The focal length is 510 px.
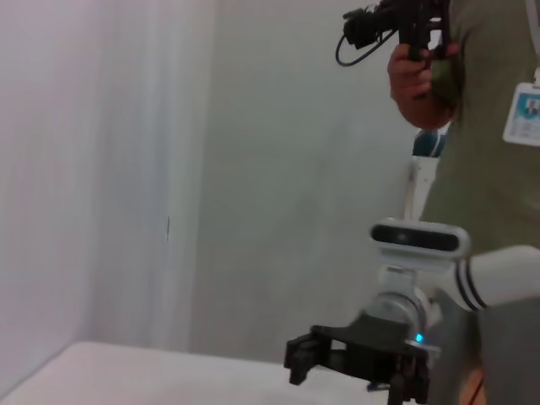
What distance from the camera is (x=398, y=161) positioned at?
1659 mm

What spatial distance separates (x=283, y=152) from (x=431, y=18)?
876 mm

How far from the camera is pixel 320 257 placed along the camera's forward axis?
5.375 ft

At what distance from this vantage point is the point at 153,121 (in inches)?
42.10

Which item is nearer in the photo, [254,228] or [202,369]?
[202,369]

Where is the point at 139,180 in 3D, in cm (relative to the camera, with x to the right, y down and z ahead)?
(-25.2, -4.8, 103.6)

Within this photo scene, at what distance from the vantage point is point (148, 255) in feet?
3.79

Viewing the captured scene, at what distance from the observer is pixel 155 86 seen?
105.7 cm

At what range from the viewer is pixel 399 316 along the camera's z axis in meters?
0.54

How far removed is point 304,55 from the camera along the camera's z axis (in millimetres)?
1582

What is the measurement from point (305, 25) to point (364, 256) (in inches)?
29.34

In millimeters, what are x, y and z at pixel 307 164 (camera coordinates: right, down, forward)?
(135, -129, 1617)

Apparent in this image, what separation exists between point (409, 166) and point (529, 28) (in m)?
0.84

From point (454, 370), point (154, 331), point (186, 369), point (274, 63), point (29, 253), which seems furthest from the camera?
point (274, 63)

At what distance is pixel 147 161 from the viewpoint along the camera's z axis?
41.98 inches

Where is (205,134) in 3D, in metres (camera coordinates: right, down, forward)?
(-0.178, -0.212, 1.546)

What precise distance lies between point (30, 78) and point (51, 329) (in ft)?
1.21

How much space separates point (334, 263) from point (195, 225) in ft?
1.52

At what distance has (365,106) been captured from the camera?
1.61 m

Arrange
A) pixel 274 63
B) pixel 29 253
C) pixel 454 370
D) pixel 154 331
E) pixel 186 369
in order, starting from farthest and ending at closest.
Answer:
pixel 274 63 > pixel 154 331 > pixel 454 370 > pixel 186 369 > pixel 29 253

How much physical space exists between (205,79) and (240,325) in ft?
2.53

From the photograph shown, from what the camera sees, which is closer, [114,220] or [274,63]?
[114,220]
